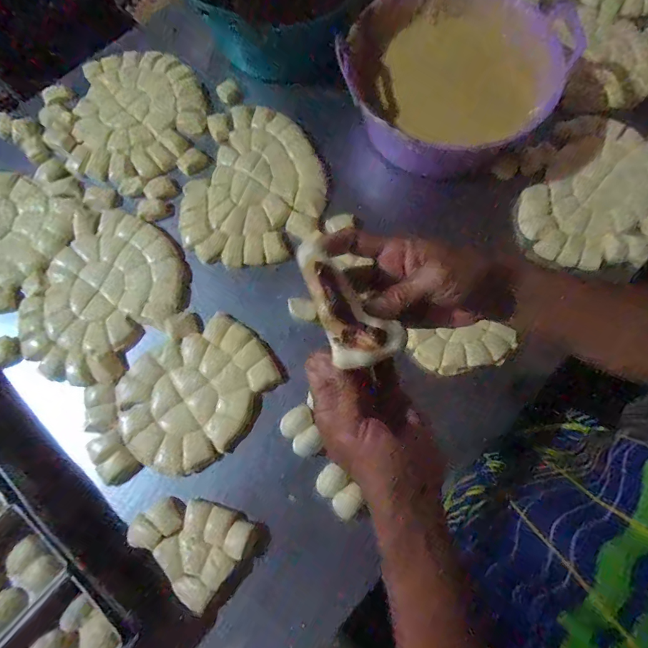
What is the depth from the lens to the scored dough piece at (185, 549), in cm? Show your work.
Opposite edges: (137, 514), (222, 584)
True size across the view: about 13.0 cm
Size in the image = sqrt((222 - 137)^2 + (584 - 514)^2) = 110 px
Focal length: about 400 px
Distance = focal length * true size / size in the image = 400 * 13.0 / 110 = 47.3 cm
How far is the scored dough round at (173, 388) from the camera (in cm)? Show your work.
Opposite edges: (94, 464), (267, 343)
True size across the view: about 27.5 cm
Size in the image = sqrt((267 - 94)^2 + (464 - 343)^2) = 211 px
Distance = focal length * true size / size in the image = 400 * 27.5 / 211 = 52.1 cm
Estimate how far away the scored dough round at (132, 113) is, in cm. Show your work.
Opposite edges: (132, 50), (132, 193)
True size across the view: about 22.5 cm
Size in the image = 193 - 50 = 143 px
Distance = focal length * true size / size in the image = 400 * 22.5 / 143 = 62.9 cm
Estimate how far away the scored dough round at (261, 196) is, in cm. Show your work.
Opposite edges: (246, 104), (246, 267)
True size across the view: about 24.7 cm
Size in the image = 267 - 104 = 163 px
Distance = focal length * true size / size in the image = 400 * 24.7 / 163 = 60.6 cm
